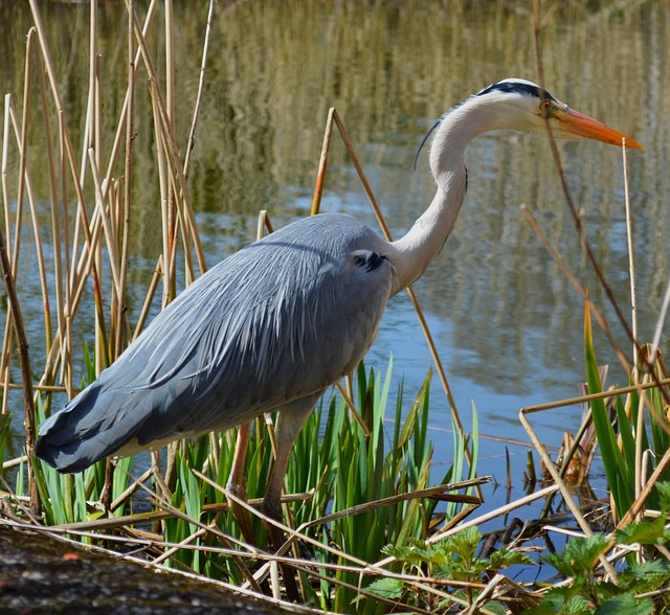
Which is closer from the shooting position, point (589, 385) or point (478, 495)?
point (589, 385)

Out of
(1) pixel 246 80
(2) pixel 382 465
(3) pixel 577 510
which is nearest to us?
(3) pixel 577 510

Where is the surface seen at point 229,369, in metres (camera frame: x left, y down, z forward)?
(0.30, 0.18, 5.80)

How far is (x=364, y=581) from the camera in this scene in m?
5.68

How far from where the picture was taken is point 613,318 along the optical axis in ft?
39.4

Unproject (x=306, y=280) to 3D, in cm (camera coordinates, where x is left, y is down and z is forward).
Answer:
(8, -8, 605)

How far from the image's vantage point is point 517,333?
11555mm

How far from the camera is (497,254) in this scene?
45.7ft

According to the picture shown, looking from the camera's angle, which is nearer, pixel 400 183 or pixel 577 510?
pixel 577 510

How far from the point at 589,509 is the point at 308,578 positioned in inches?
94.4

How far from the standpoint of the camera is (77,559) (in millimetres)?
3861

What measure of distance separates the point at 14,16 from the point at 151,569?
2360 cm

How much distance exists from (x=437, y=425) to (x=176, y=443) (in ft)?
10.2

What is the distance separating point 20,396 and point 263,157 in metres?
9.51

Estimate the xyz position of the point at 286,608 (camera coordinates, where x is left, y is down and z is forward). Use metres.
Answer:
(0.09, 0.55, 3.78)

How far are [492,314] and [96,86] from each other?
6035mm

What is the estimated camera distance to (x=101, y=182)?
625cm

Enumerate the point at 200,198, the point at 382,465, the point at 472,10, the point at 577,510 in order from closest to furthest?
the point at 577,510, the point at 382,465, the point at 200,198, the point at 472,10

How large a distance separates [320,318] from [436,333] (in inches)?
210

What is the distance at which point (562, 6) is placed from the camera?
35187 millimetres

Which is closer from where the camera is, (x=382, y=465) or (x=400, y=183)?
(x=382, y=465)

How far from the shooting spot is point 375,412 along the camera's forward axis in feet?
20.8

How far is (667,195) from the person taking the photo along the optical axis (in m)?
16.5
